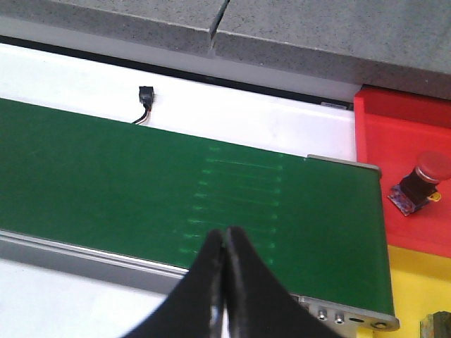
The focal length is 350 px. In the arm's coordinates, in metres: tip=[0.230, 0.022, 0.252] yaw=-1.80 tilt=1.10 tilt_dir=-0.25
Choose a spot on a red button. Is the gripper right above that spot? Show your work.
Red button: pixel (434, 163)
Spot straight below the gripper: below the picture
Gap right in the picture ≈ 0.223 m
Gap up in the picture ≈ 0.189 m
Picture right, in the arm's axes = (cos(yaw), sin(yaw)) = (cos(-1.80), sin(-1.80)) = (-0.227, -0.974)
Picture up, in the arm's axes = (-sin(yaw), cos(yaw)) = (0.974, -0.227)
Move = gap right × picture right + gap up × picture up = 0.223 × (-0.227, -0.974) + 0.189 × (0.974, -0.227) = (0.133, -0.260) m
Target = tip + move = (0.230, 0.022) + (0.133, -0.260) = (0.363, -0.238) m
Distance to move = √(0.133² + (-0.260)²) = 0.292 m
Lined up (within 0.02 m)? 0.292 ≥ 0.02, so no
